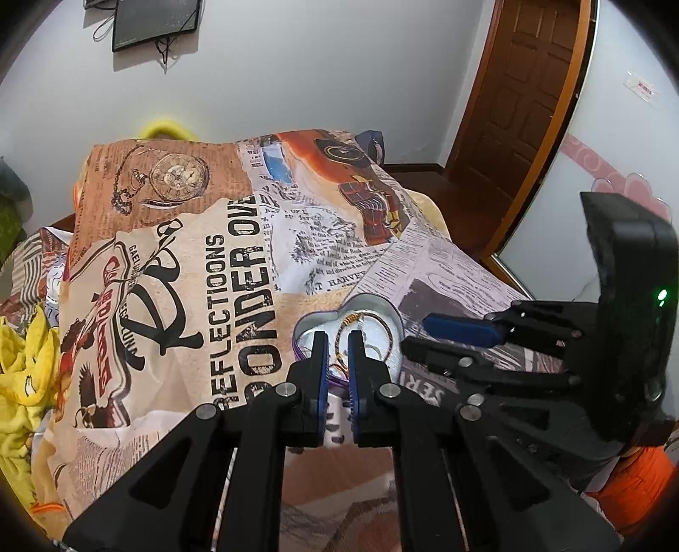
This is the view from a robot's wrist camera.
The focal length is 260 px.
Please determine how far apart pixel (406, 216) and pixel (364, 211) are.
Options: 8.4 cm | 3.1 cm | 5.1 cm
8.4 cm
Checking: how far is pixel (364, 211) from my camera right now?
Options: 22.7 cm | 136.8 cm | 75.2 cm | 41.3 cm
41.3 cm
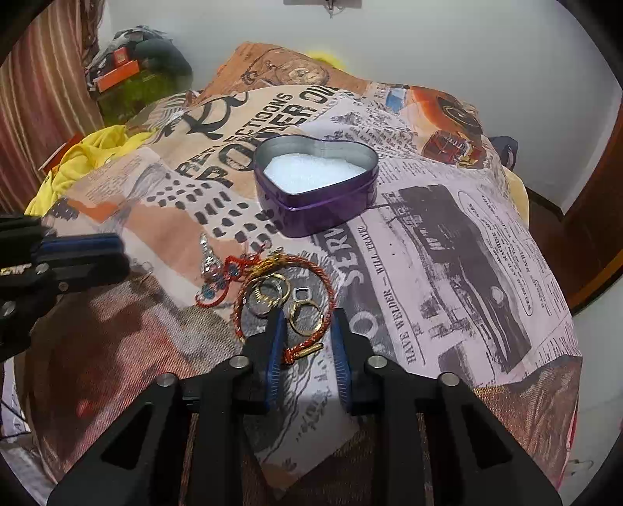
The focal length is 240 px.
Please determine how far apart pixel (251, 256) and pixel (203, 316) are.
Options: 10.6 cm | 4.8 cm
4.8 cm
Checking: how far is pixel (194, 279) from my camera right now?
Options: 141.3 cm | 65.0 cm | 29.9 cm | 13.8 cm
13.8 cm
